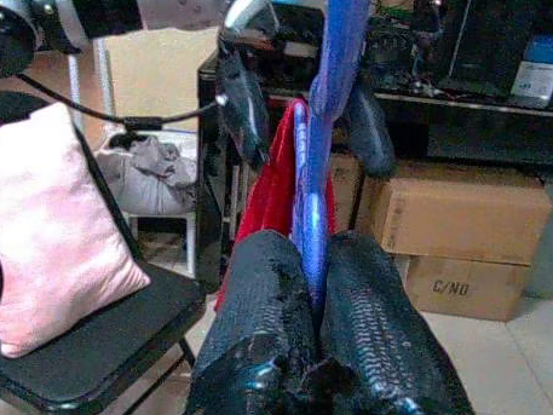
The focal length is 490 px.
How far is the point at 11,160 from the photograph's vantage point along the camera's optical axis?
31.47 inches

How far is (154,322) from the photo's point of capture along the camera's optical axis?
2.807 feet

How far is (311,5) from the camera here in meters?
0.272

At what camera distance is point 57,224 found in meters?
0.818

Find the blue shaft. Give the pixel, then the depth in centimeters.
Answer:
(312, 225), 8.1 centimeters

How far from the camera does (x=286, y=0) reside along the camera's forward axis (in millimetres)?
271

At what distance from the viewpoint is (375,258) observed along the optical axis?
0.079 meters

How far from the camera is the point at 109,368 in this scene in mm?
772

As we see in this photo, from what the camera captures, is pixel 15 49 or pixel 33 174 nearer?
pixel 15 49

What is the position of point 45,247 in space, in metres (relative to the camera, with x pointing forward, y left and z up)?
(0.802, 0.383, -0.067)

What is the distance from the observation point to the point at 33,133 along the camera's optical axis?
2.724 feet

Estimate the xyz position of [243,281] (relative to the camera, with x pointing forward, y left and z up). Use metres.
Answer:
(0.071, 0.005, -0.011)

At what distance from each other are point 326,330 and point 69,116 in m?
0.913

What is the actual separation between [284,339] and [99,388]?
779 millimetres

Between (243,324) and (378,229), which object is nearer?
(243,324)

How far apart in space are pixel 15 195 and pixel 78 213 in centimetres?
10.1

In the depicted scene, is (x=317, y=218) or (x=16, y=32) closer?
(x=317, y=218)

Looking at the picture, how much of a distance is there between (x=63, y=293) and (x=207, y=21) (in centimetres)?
64.2
